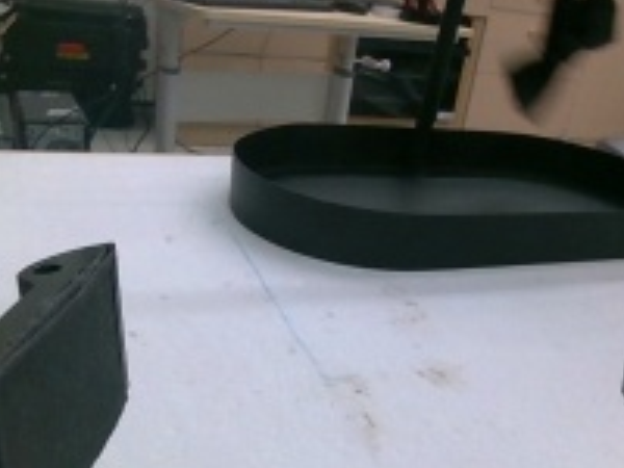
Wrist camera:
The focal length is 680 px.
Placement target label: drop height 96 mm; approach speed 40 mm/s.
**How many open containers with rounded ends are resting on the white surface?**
There is one open container with rounded ends on the white surface.

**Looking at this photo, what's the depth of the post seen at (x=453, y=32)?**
about 44.1 cm

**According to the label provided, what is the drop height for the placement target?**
96 mm

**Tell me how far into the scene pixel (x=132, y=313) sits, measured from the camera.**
about 26.2 cm

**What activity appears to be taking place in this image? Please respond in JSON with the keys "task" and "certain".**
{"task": "unclear; possibly a gripper working near a dark, round-ended container on a white surface", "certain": false}

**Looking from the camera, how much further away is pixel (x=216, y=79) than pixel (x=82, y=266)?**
about 189.6 cm

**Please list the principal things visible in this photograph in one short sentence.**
The photograph shows a white surface, a dark open container with rounded ends, dark gripper-like parts, a dark upright pole, and furniture in the background.

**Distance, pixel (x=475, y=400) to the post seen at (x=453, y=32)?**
about 28.0 cm

